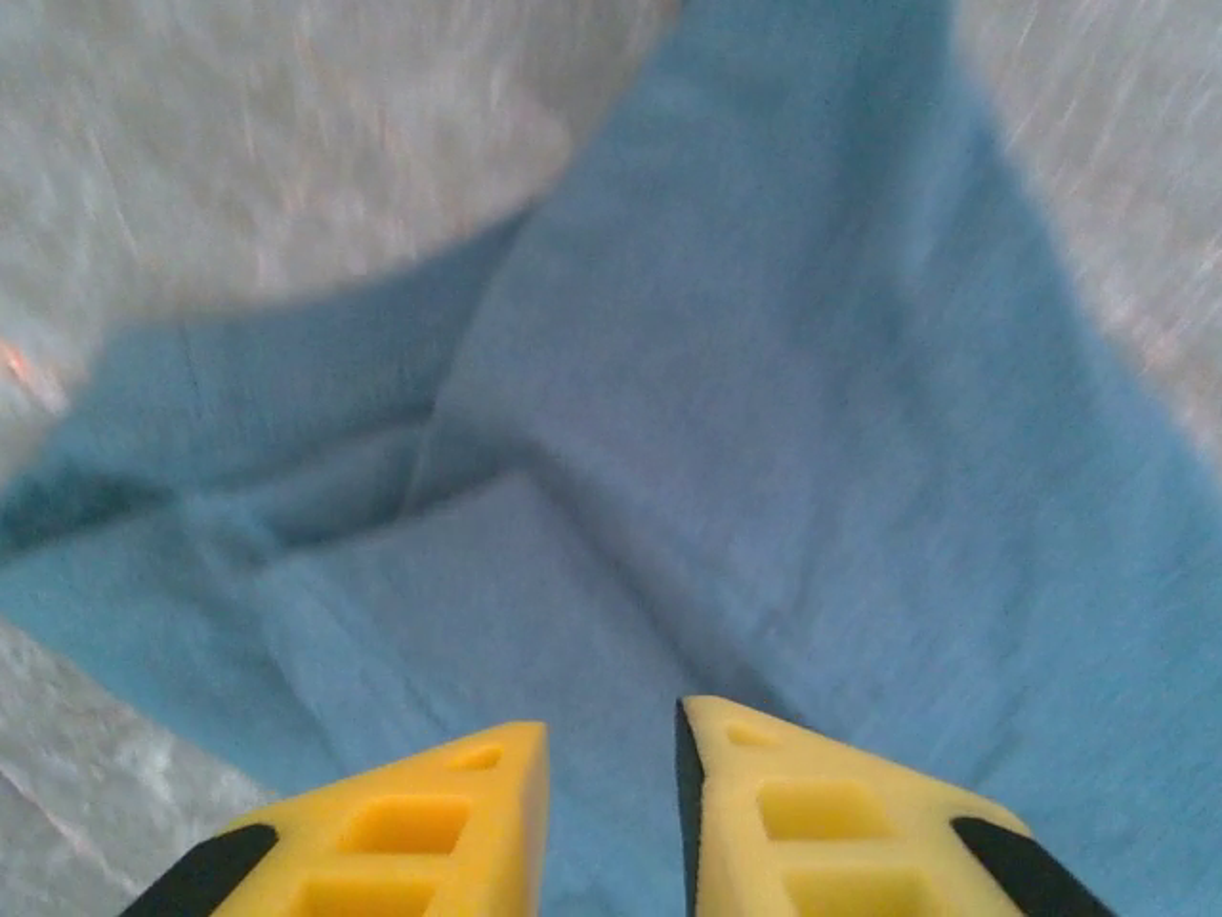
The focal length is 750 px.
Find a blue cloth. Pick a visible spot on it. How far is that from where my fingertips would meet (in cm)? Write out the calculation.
Where the fingertips would meet: pixel (611, 738), depth ≈ 9.4 cm
Blue cloth: pixel (766, 421), depth ≈ 17.3 cm
Ahead = object depth − fingertip depth = 17.3 − 9.4 = 7.9 cm
Right of the fingertips ≈ 3.7 cm
Down from the fingertips ≈ -4.4 cm
Distance = √(ahead² + right² + down²) = √(7.9² + 3.7² + (-4.4)²) = 9.8 cm
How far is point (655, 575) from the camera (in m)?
0.174
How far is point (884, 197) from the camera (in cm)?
17.2
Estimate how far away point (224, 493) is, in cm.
15.9
